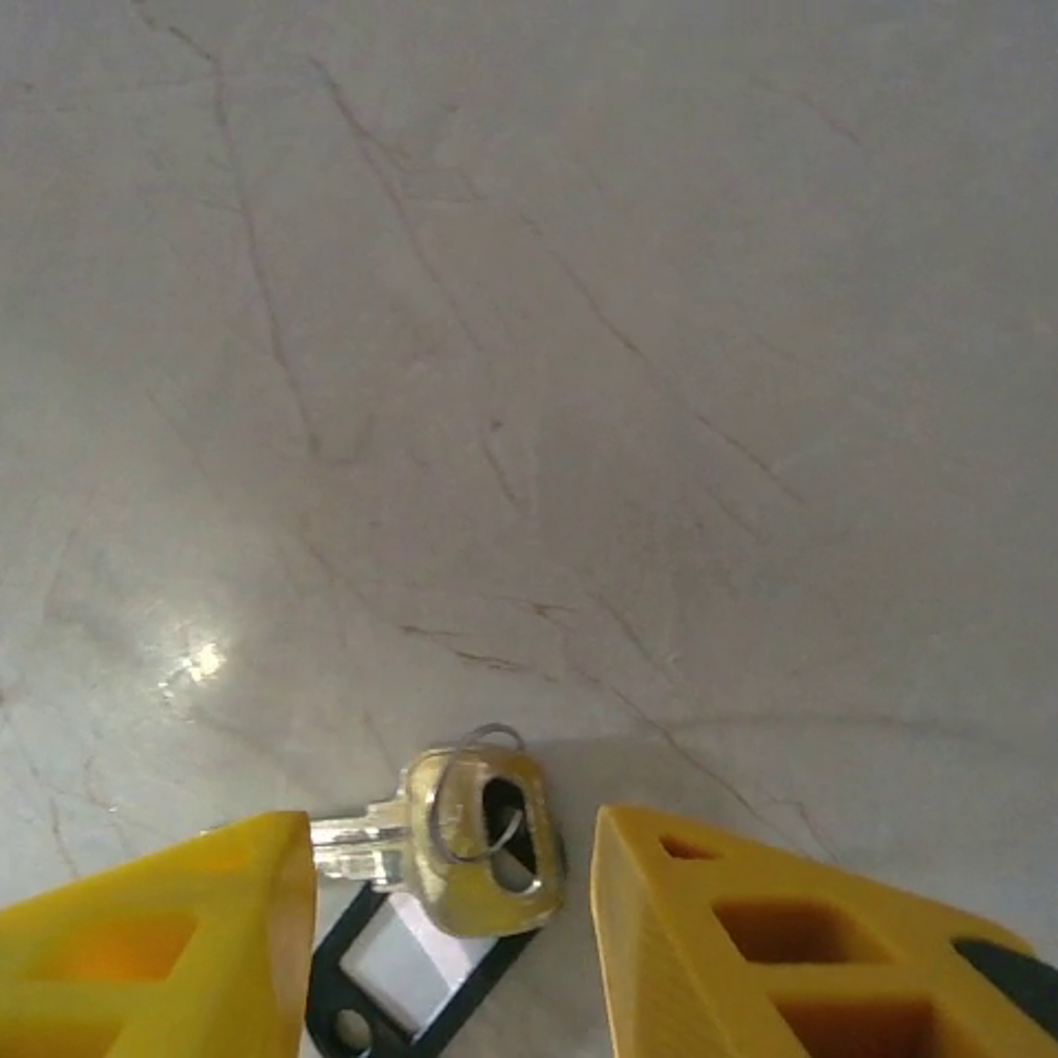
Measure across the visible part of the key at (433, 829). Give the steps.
True size ≈ 2.3 cm
Edge pixels: (408, 765), (475, 935)
Size in the image = √((475 - 408)² + (935 - 765)²) = 183 px
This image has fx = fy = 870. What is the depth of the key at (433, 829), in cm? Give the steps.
Depth = focal length × true size / size in the image = 870 × 2.3 / 183 = 10.9 cm
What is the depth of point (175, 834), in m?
0.130
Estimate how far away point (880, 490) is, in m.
0.101
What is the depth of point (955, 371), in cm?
9.9
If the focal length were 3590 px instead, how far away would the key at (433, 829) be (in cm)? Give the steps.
Depth = focal length × true size / size in the image = 3590 × 2.3 / 183 = 45.1 cm
